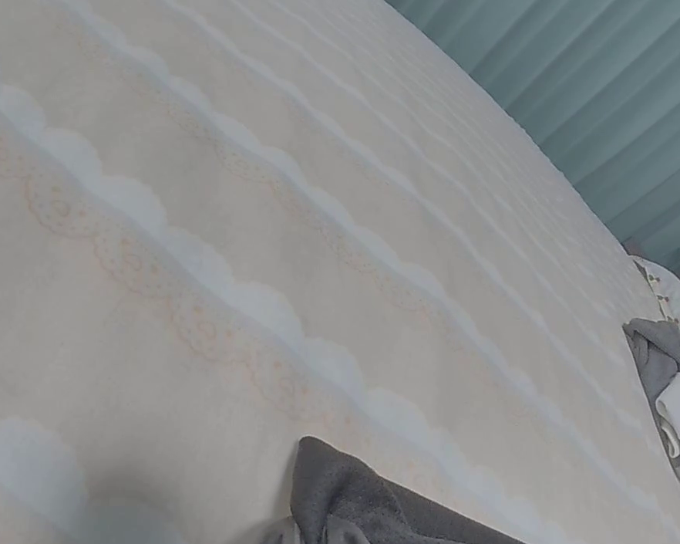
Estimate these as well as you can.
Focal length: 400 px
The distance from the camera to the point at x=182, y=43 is 20 centimetres.
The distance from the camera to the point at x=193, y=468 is 8 centimetres.
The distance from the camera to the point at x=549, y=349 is 26 centimetres.
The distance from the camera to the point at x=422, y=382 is 15 centimetres.
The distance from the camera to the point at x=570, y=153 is 134 centimetres.
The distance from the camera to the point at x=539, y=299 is 30 centimetres.
